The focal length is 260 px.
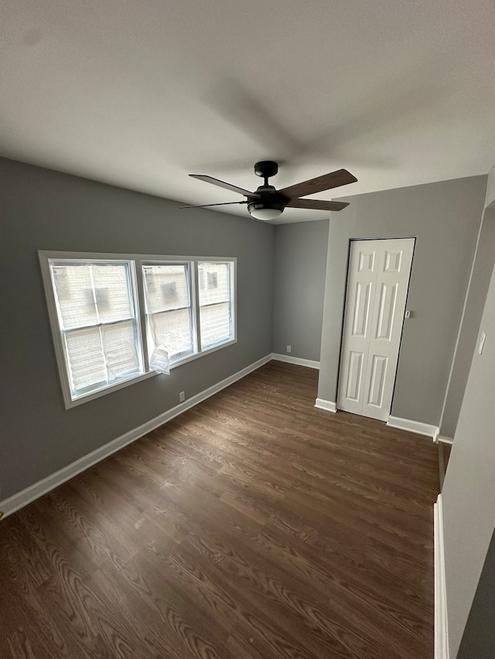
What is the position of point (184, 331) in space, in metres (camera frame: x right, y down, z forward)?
(-0.79, 0.03, 3.26)

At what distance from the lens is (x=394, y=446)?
267 centimetres

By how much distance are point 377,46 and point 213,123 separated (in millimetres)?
797

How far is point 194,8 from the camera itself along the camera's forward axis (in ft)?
2.49

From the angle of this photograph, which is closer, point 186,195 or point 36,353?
point 36,353

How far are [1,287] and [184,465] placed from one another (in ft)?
6.64

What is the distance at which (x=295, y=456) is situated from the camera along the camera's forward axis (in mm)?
2551

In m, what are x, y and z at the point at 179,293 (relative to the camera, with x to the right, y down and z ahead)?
(-0.82, -0.43, 3.14)

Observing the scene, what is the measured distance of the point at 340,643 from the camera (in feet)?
4.20

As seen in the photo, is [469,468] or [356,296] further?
[356,296]

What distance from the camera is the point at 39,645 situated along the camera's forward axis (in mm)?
1272

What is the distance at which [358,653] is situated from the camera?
48.9 inches

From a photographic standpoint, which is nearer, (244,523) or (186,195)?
(244,523)

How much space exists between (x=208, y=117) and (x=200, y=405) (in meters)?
3.06

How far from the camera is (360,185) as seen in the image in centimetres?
245

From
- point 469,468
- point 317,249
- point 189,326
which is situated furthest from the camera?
point 317,249

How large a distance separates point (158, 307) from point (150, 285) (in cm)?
25

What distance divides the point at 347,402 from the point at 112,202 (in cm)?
338

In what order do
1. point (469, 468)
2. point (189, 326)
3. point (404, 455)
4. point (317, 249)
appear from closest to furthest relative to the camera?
1. point (469, 468)
2. point (404, 455)
3. point (189, 326)
4. point (317, 249)

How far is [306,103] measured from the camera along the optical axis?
1194 mm

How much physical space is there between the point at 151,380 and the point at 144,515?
1.30 m

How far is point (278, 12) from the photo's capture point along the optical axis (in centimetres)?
77

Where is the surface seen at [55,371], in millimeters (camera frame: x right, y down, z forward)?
(-1568, 347, 2113)
